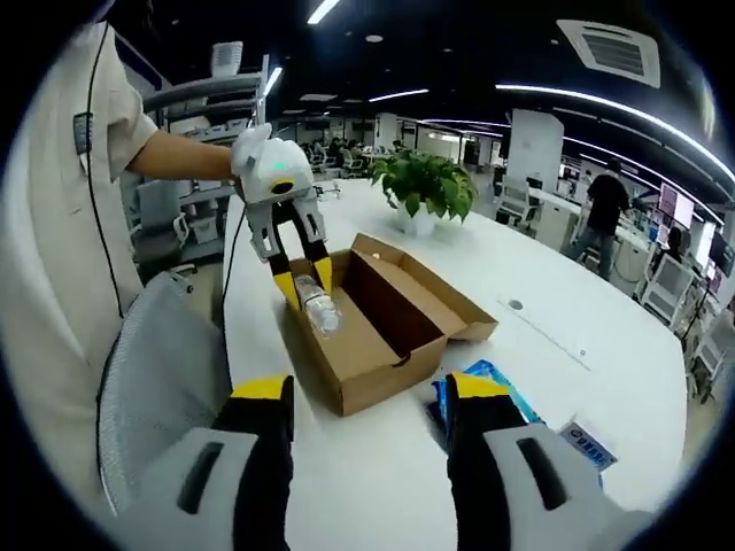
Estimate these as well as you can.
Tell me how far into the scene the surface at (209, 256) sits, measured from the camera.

It's about 2.35 meters away.

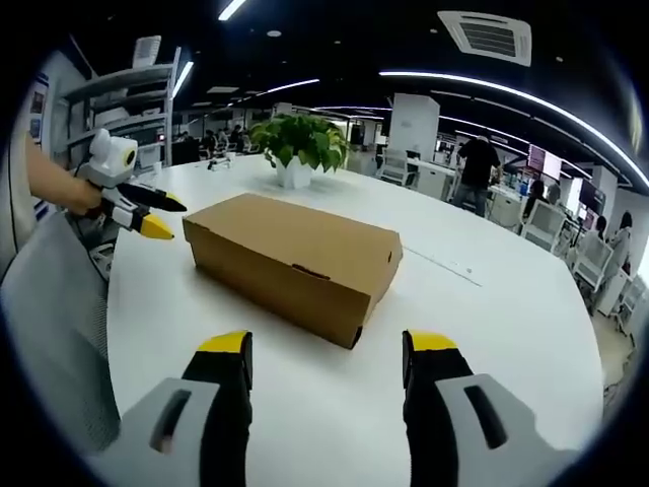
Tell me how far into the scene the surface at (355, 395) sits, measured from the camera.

It's about 0.17 meters away.

